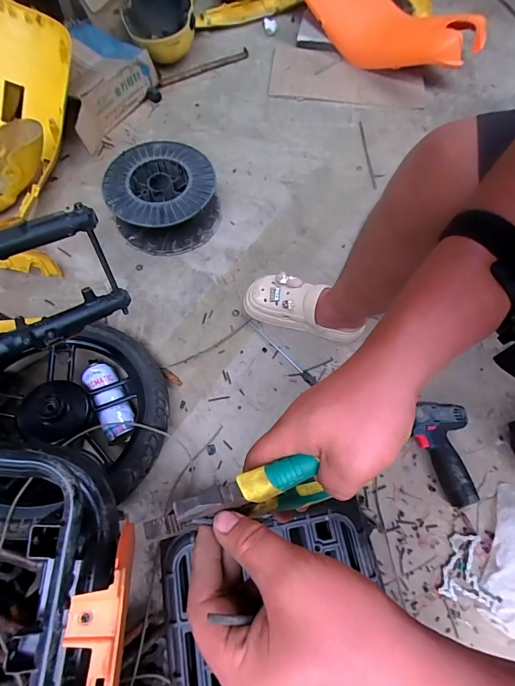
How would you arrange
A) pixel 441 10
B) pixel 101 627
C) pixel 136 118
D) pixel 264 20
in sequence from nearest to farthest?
1. pixel 101 627
2. pixel 136 118
3. pixel 264 20
4. pixel 441 10

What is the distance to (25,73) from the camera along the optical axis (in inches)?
39.00

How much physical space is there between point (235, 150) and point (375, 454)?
3.773ft

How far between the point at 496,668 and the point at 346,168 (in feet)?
3.985

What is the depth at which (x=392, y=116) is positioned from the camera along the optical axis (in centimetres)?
125.9

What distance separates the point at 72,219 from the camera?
19.66 inches

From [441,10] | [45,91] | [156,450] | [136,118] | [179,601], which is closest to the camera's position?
[179,601]

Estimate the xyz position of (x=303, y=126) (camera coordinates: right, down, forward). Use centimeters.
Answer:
(16.3, -77.6, 128.5)

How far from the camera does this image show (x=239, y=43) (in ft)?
4.887

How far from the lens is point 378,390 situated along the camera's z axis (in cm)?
21.7

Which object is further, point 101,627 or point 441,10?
point 441,10

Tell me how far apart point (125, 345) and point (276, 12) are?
196.9cm

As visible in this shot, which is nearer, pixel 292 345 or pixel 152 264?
pixel 292 345

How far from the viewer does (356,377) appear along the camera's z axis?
8.93 inches

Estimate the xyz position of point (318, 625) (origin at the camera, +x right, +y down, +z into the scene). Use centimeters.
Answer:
(2.8, 13.1, 16.7)

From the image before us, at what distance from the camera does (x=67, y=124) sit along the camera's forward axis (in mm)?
1043

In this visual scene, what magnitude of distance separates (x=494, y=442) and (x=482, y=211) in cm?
70.3

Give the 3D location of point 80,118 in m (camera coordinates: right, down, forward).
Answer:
(-0.510, -0.649, 1.038)

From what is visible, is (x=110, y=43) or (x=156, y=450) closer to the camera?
(x=156, y=450)

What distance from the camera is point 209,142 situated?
45.25 inches

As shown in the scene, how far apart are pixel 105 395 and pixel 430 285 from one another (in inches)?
25.75

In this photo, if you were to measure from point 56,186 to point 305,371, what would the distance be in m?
0.882

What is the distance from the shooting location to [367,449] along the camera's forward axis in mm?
213
